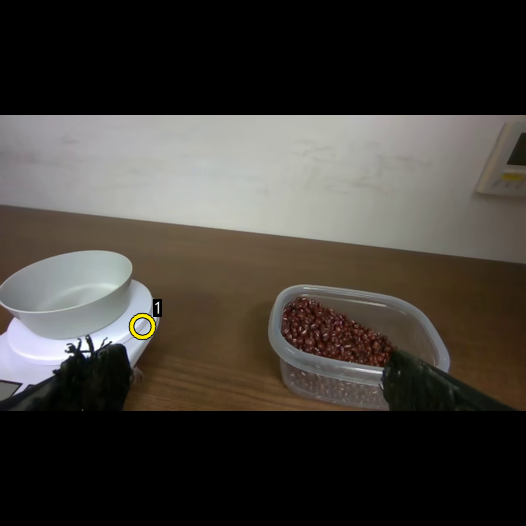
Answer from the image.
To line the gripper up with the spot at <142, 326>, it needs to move 5.3 in to the left.
